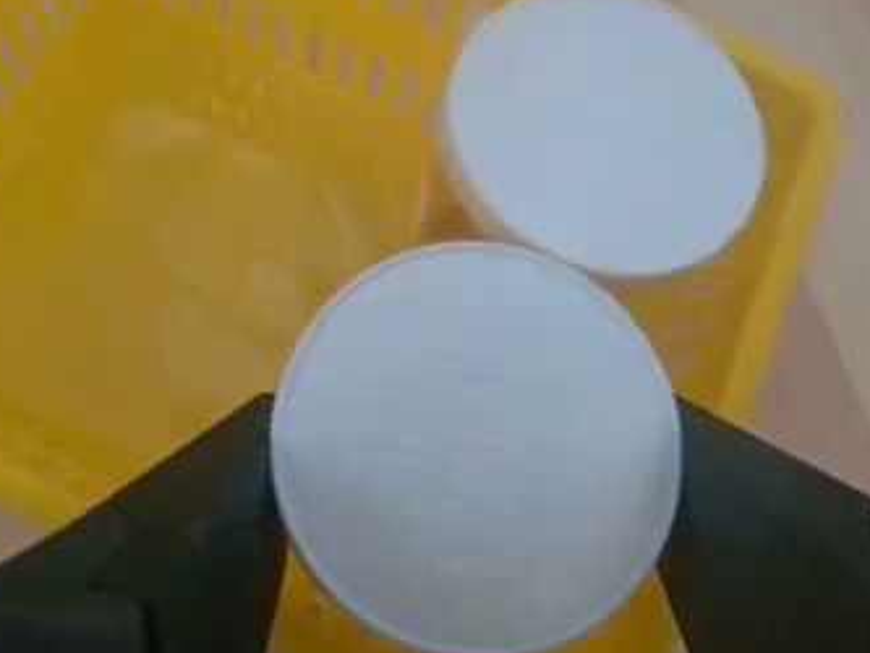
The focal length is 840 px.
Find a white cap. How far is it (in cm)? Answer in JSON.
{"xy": [604, 124], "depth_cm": 11.2}
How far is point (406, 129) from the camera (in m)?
0.17
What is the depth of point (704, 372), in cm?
12.0
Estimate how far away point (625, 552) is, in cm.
8.9
